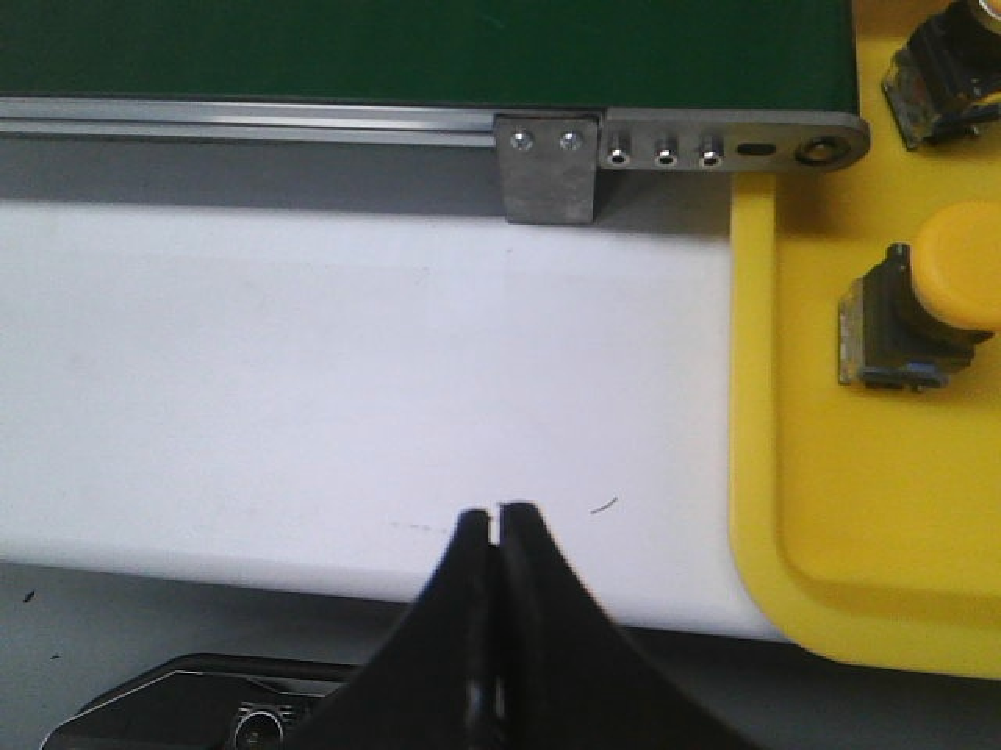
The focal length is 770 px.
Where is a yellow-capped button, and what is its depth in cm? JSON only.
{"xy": [957, 246], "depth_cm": 20.7}
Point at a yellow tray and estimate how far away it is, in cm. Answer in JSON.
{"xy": [867, 491], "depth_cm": 26.1}
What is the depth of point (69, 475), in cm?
28.6
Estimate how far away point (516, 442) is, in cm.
27.7
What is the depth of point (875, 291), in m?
0.251
